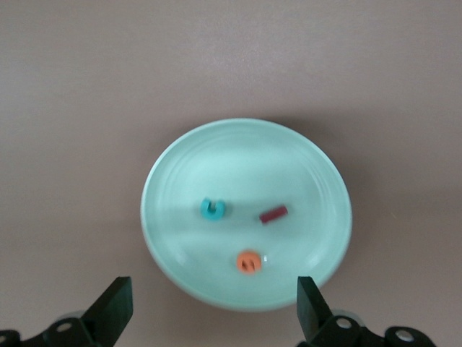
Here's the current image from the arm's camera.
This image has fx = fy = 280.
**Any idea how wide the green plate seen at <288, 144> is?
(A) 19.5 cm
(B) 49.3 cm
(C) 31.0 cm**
A

